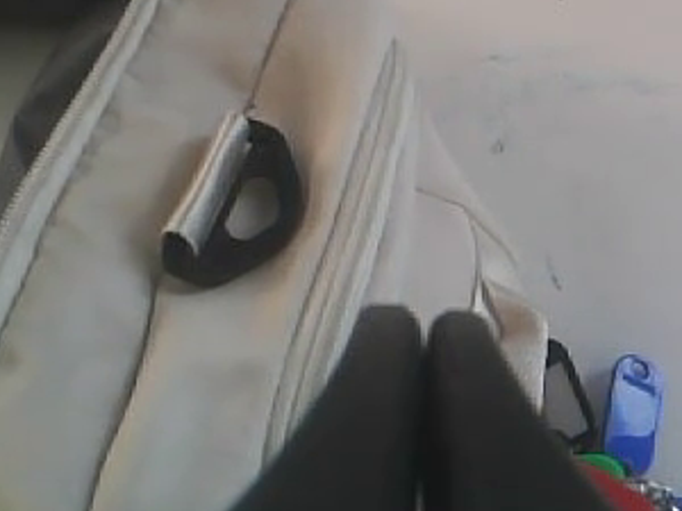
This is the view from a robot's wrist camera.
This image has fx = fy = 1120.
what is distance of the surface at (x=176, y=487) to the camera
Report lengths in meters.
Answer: Looks like 0.254 meters.
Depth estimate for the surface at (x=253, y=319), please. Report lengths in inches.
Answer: Close to 11.0 inches.
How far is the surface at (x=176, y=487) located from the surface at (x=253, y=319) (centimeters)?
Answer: roughly 4.4 centimeters
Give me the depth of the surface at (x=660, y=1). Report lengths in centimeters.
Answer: Around 53.6 centimeters.
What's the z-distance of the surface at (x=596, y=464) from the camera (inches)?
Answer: Approximately 16.3 inches.
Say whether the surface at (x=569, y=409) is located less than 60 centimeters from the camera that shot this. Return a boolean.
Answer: True
